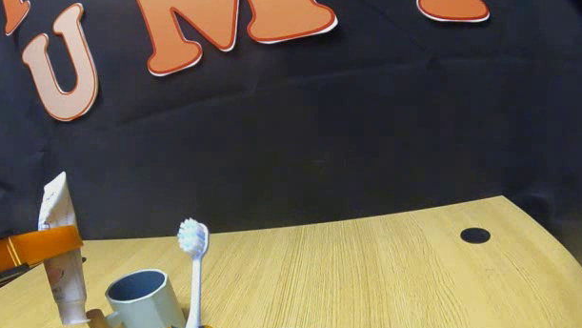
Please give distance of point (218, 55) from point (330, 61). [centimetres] 20 cm.
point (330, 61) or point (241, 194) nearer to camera Point (330, 61).
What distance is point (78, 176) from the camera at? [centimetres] 67 cm.
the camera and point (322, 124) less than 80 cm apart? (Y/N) Y.
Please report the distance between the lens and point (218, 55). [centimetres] 52 cm.
